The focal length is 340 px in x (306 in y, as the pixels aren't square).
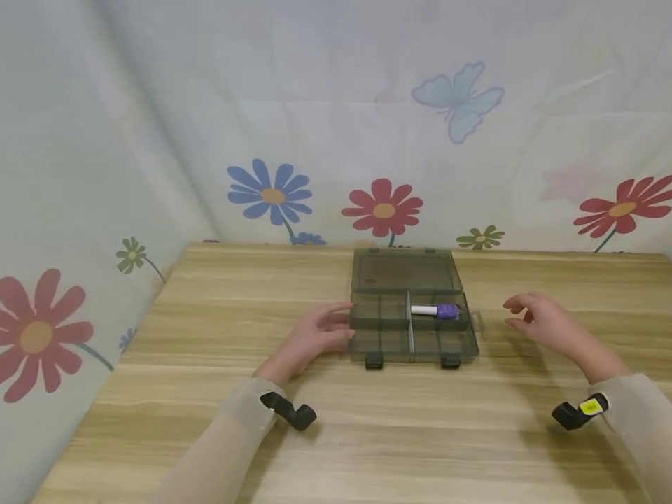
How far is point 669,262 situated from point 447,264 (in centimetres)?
45.7

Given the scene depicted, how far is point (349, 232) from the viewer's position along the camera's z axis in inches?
27.55

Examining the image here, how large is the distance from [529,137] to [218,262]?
2.032 feet

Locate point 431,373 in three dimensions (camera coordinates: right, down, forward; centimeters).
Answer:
(14.6, 20.4, 51.2)

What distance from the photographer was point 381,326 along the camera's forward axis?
0.586 metres

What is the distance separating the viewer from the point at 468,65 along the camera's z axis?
1.414 ft

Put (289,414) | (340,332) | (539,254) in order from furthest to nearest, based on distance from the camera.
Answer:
1. (539,254)
2. (340,332)
3. (289,414)

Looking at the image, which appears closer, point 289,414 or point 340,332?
point 289,414

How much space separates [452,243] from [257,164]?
41.7 centimetres

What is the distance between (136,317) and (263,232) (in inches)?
11.10

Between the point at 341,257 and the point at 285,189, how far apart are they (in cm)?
19.5

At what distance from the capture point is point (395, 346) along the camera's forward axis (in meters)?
0.552

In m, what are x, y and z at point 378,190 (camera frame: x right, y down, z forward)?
(0.078, -0.122, 0.616)

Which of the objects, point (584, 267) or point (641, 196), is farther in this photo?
point (584, 267)

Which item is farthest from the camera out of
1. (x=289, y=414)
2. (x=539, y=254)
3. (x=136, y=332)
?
(x=539, y=254)

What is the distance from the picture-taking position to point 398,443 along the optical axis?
445mm

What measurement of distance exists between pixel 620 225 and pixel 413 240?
0.392 meters

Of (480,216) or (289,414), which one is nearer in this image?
(289,414)

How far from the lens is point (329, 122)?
517mm

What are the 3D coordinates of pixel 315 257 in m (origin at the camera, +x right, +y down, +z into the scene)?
(-0.042, 0.012, 0.731)

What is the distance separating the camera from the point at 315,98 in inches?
19.17

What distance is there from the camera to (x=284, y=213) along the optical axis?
680mm

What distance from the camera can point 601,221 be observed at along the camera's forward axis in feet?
2.010
